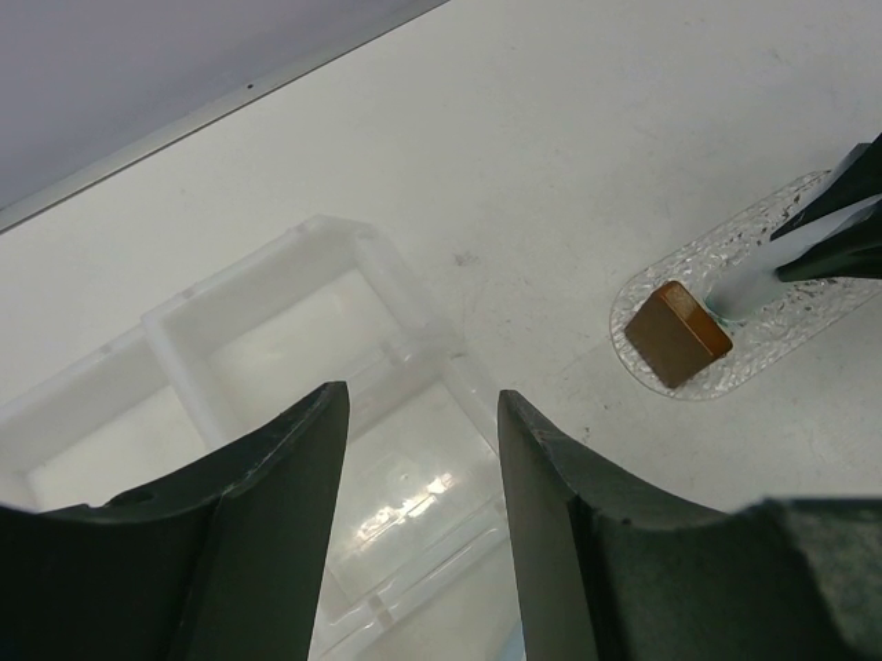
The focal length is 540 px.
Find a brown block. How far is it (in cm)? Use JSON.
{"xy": [671, 331], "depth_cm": 36.7}
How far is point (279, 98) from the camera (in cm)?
52.7
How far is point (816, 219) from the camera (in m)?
0.269
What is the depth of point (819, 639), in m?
0.029
